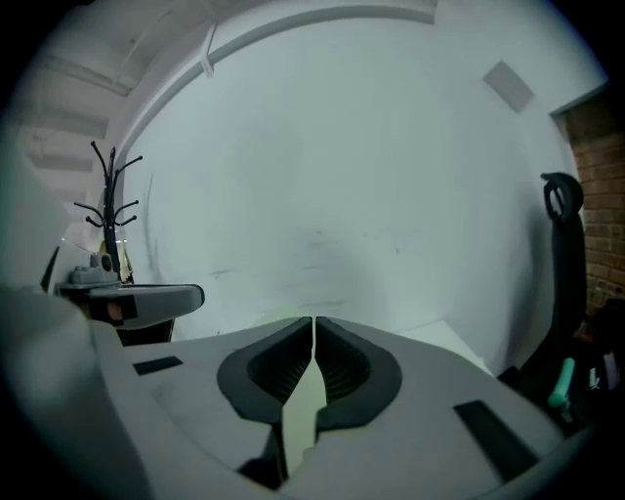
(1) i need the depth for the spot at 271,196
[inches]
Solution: about 16.0 inches
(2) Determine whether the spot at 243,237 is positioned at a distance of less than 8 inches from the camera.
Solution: no
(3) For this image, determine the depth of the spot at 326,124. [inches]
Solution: about 13.9 inches
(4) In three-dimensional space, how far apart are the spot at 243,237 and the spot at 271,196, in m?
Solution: about 0.155 meters
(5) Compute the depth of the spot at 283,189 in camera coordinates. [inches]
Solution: about 15.7 inches
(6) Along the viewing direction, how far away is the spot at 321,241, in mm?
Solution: about 395 millimeters
